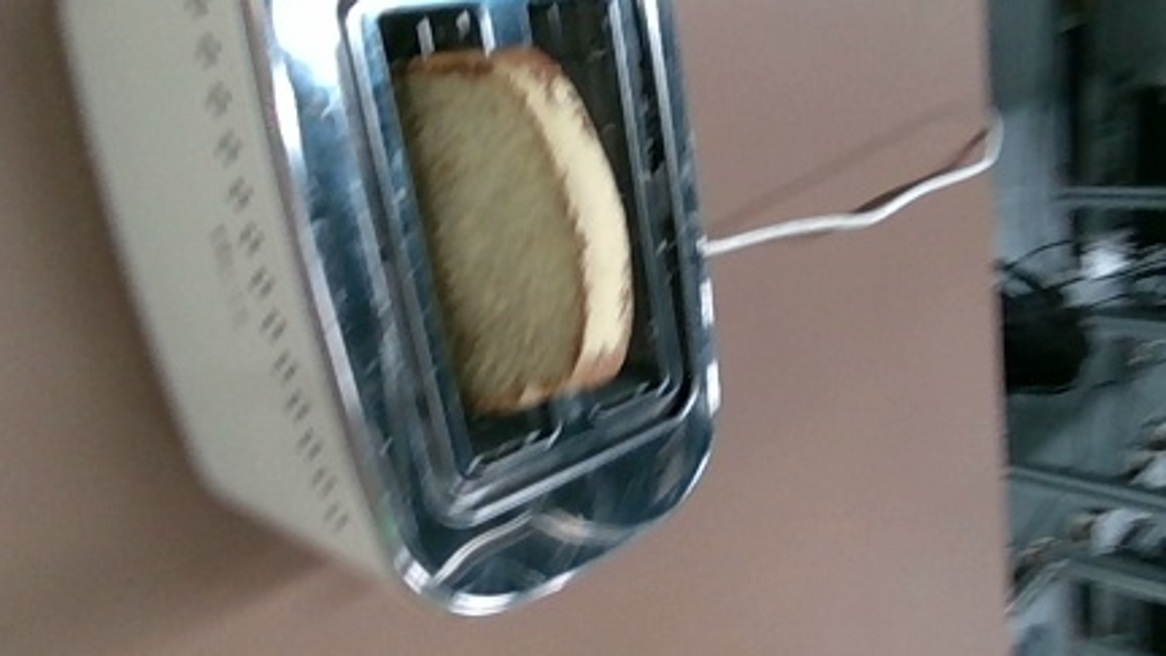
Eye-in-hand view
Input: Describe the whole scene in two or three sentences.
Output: A cream-coloured toaster with a shiny metal top sits on a pinkish-brown table, with one slice of bread in its slot. A white cord runs to the edge of the table. Beyond the edge is a blurry, cluttered background with dark cables and metal bars.
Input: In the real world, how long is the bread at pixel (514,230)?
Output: In real life, the bread at pixel (514,230) is about 99 mm long.
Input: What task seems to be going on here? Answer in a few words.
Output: Toasting a slice of bread.
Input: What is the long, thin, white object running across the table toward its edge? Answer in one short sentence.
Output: It is an electrical cord.
